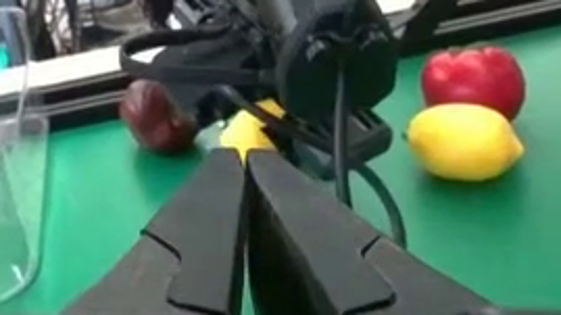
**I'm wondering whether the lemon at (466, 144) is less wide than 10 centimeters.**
yes

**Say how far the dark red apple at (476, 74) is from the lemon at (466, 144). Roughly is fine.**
6 centimeters

